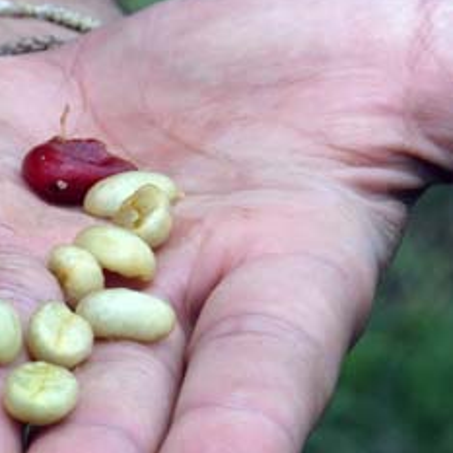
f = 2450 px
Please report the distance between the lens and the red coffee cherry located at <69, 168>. It's about 32.8 centimetres away.
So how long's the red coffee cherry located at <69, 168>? Estimated 1.5 centimetres.
